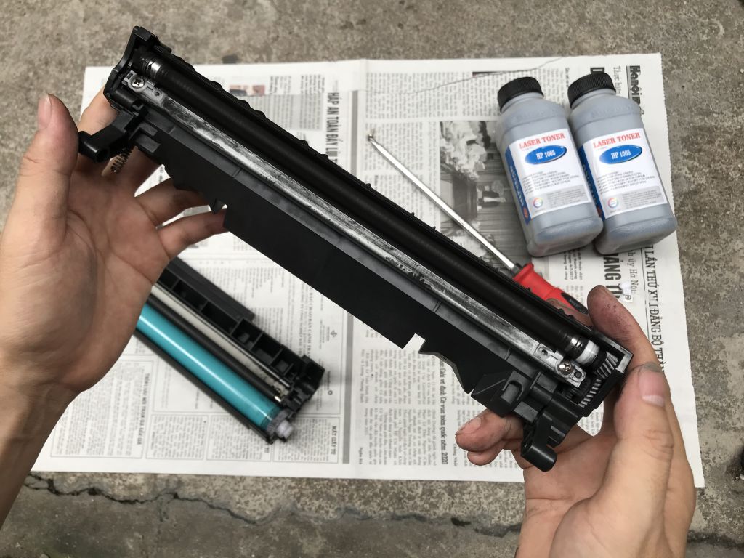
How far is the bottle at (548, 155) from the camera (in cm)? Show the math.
Edges: (517, 78), (569, 251)
Actual size ≈ 16.8 cm
Size in pixels = √((569 − 517)² + (251 − 78)²) = 181 px
Focal length ≈ 600 px
Distance = focal length × actual size / size in pixels = 600 × 16.8 / 181 = 55.7 cm
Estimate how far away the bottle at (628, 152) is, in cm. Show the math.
Edges: (602, 71), (638, 248)
Actual size ≈ 16.8 cm
Size in pixels = √((638 − 602)² + (248 − 71)²) = 181 px
Distance = focal length × actual size / size in pixels = 600 × 16.8 / 181 = 55.7 cm
